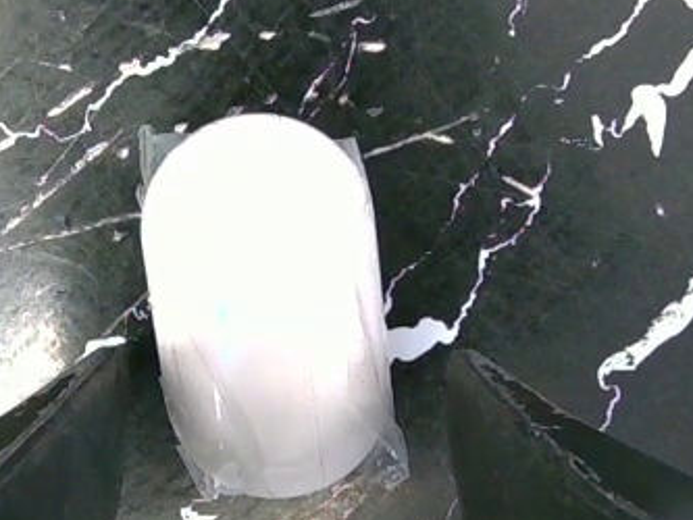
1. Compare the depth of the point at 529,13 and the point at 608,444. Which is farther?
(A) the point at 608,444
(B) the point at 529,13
B
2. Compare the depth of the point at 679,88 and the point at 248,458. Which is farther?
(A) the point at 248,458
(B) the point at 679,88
B
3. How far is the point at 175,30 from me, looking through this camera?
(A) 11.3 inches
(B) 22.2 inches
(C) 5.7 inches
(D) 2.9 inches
C
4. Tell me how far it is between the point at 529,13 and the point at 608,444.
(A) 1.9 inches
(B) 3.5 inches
B
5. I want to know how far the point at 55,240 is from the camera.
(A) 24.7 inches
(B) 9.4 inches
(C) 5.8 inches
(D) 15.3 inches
C
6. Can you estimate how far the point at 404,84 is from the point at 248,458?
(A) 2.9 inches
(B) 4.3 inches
A
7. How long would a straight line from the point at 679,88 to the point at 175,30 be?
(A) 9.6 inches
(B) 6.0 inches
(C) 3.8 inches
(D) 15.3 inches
C
